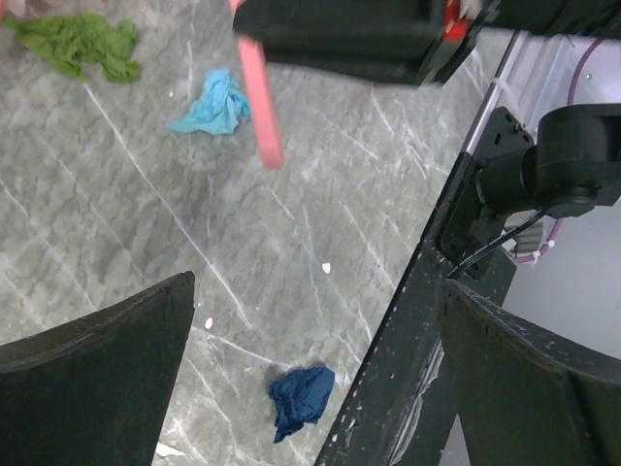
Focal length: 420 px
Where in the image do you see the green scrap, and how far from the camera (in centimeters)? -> (77, 44), 28.0 cm
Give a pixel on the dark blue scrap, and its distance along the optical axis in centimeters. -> (300, 398), 31.9 cm
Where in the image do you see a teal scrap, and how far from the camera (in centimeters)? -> (212, 105), 30.7 cm
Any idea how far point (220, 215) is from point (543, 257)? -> 38.6 cm
